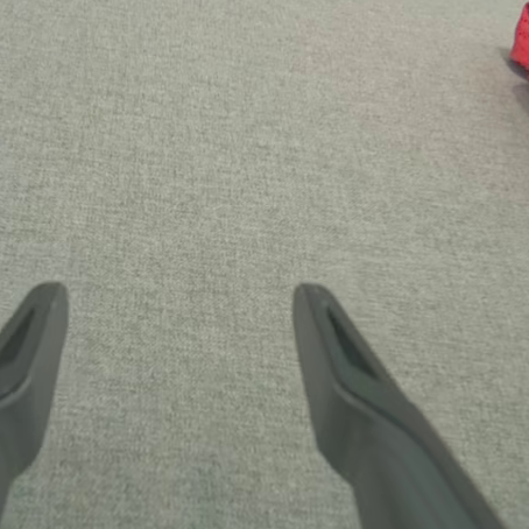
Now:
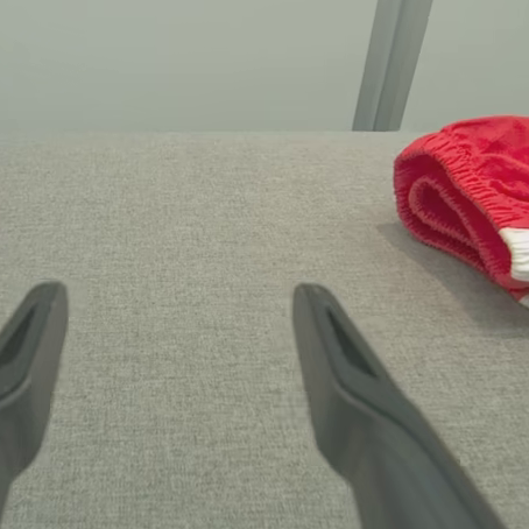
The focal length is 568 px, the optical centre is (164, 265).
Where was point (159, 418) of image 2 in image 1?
[137, 149]
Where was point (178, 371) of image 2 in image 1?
[163, 113]
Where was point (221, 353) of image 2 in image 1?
[211, 105]
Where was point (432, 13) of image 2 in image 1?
out of view
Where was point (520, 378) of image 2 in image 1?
[506, 177]
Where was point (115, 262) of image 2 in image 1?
[107, 9]
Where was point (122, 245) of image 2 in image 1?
out of view
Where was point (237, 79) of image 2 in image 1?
out of view
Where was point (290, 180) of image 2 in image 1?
out of view
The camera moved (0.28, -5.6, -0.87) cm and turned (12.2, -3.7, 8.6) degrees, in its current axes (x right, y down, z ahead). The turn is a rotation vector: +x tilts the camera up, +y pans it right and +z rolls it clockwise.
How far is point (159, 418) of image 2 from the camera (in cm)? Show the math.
Same point in image 1: (137, 149)
Lens distortion: small
Without the rotation = (137, 149) rotated by (-12.2, 3.7, -8.6) degrees = (166, 274)
Parallax in y = 274 - 418 = -144 px
Pixels from centre = 274 - 265 = 9 px
Depth = (focal length * move down - pixels from centre * move ahead) / parallax = (568 * (-5.6) - 9 * (-0.87)) / (-144) = (-3180.8 - (-7.83)) / (-144) = -3172.97 / (-144) = 22.0 cm
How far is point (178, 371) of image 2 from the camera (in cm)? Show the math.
Same point in image 1: (163, 113)
Lens distortion: small
Without the rotation = (163, 113) rotated by (-12.2, 3.7, -8.6) degrees = (186, 236)
Parallax in y = 236 - 371 = -135 px
Pixels from centre = 236 - 265 = -29 px
Depth = (focal length * move down - pixels from centre * move ahead) / parallax = (568 * (-5.6) - (-29) * (-0.87)) / (-135) = (-3180.8 - 25.23) / (-135) = -3206.03 / (-135) = 23.7 cm
